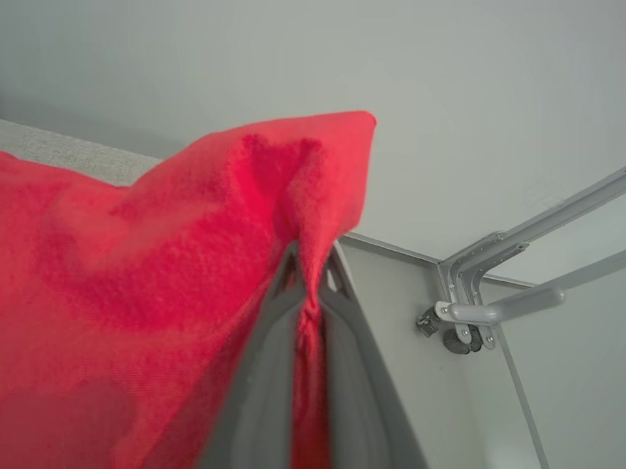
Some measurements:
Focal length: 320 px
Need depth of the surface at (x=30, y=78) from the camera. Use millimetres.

390 mm

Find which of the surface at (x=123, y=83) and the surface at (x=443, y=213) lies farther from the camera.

the surface at (x=443, y=213)

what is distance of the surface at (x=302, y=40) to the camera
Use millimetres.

382 mm

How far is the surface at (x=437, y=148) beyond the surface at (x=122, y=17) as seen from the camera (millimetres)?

189 mm

